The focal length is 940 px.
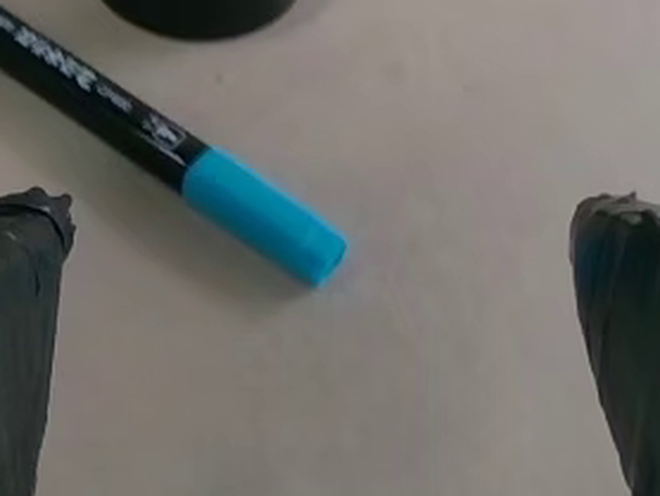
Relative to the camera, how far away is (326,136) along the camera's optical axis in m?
0.194

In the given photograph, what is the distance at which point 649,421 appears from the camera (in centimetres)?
8.9

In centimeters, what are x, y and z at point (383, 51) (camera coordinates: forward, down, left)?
(21.0, -4.4, -1.2)

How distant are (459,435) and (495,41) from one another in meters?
0.096

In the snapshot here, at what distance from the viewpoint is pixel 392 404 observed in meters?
0.165

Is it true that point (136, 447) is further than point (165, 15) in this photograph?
No

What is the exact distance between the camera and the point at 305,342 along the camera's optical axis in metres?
0.168

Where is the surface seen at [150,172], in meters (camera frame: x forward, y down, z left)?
(0.177, -0.015, 0.034)

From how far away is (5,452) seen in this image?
0.255 ft

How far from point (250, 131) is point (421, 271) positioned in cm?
4.5

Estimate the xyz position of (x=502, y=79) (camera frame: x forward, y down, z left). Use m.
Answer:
(0.211, -0.038, -0.038)

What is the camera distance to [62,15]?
198 mm

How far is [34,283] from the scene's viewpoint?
0.087 metres

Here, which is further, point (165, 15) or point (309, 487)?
point (165, 15)

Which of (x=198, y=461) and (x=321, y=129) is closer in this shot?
(x=198, y=461)

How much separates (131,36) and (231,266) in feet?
0.200

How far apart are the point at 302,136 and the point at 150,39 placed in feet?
0.134

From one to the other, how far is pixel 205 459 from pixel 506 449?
50 millimetres

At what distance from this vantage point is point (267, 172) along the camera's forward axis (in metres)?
0.186

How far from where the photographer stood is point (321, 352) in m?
0.168

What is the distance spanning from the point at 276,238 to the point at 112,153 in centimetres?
3.9
